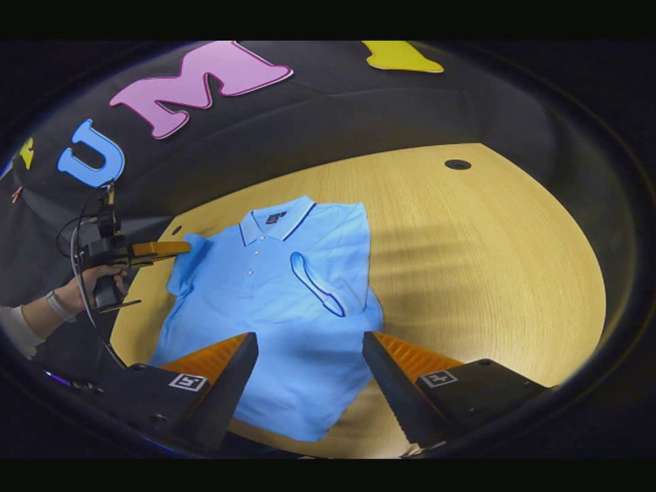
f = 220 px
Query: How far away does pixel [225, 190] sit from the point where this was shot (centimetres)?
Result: Roughly 62.5 cm.
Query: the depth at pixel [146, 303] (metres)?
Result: About 0.444 m.
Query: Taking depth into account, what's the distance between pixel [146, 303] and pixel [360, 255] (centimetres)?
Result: They're about 60.8 cm apart.
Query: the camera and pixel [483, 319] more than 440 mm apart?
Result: nope
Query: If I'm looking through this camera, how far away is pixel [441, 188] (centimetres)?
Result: Looks like 34.9 cm.
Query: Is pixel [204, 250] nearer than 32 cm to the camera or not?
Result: nope
